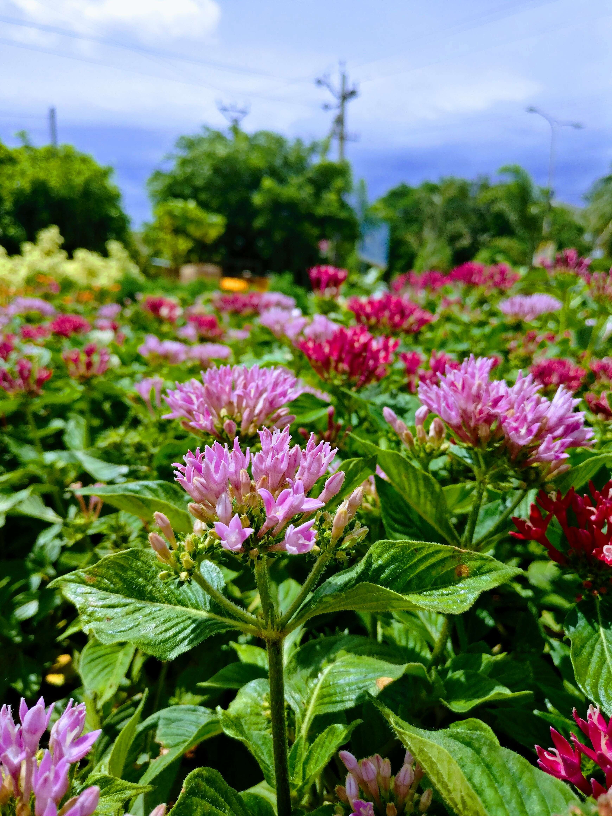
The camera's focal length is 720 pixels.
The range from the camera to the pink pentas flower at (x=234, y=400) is 34.8 centimeters.
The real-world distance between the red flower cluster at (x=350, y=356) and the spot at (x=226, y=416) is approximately 13.3 centimeters.
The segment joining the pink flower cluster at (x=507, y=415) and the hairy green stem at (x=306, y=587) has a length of 11.9 centimeters.
